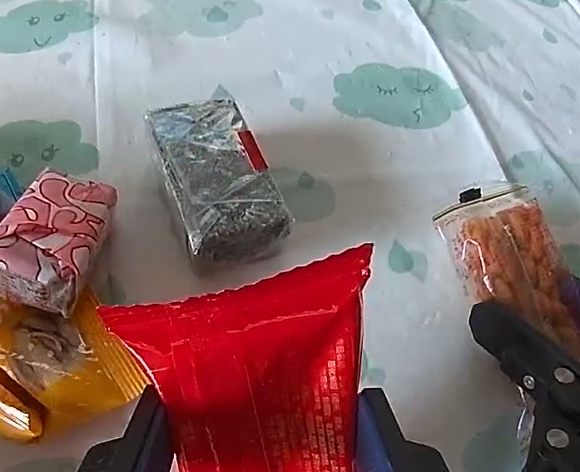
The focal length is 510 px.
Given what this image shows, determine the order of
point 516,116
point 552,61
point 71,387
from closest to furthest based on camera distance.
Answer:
1. point 71,387
2. point 516,116
3. point 552,61

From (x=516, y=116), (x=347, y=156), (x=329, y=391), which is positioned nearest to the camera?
(x=329, y=391)

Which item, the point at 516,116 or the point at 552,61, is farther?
the point at 552,61

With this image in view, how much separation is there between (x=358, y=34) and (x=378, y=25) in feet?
0.057

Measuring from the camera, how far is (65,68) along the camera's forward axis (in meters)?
0.224

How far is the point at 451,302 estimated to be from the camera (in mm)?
199

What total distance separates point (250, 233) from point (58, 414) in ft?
0.281

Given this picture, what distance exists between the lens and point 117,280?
0.181m

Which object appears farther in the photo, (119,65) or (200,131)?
(119,65)

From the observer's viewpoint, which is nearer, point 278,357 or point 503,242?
point 278,357

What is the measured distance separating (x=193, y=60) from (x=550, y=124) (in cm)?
19.8

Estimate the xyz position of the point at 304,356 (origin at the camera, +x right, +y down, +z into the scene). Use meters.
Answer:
(0.003, 0.026, 0.109)

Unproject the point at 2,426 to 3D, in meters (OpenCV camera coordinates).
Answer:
(-0.086, 0.056, 0.129)

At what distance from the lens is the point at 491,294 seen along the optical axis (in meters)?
0.183

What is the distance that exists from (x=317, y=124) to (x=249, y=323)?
0.139m

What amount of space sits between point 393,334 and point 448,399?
3.3 cm

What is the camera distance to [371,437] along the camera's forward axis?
0.097 metres

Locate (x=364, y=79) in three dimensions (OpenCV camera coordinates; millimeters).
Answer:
(38, -79, 249)

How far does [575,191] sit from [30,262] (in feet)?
0.832

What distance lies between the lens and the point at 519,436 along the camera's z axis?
17.6cm

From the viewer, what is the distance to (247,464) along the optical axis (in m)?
0.107

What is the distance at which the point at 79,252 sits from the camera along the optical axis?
148mm

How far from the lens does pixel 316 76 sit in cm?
24.3
